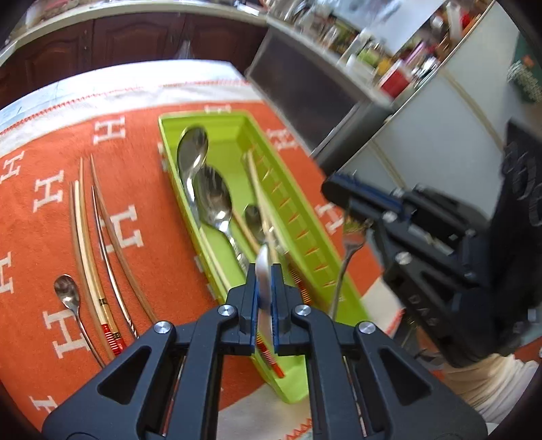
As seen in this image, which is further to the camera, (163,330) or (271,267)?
(271,267)

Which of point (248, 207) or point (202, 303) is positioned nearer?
point (202, 303)

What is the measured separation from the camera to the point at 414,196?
0.114m

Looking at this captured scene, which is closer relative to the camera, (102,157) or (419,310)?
(419,310)

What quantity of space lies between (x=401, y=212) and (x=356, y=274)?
178 mm

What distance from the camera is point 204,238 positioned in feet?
0.630

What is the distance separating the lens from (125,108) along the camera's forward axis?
0.228 meters

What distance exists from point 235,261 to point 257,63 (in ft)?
3.114

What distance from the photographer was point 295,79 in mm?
672

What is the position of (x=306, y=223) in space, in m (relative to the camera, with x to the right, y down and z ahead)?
(0.042, 0.011, 0.212)

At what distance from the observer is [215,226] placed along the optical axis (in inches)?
7.85

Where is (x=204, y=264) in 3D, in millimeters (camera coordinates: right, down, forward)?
(-54, 46, 174)

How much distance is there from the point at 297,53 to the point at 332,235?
72.3cm

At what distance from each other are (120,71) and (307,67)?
2.010 ft

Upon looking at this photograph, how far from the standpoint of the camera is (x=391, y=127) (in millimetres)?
482

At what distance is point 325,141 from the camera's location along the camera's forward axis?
0.654 m

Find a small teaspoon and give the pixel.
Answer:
[66, 294]

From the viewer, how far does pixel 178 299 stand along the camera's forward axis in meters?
0.159
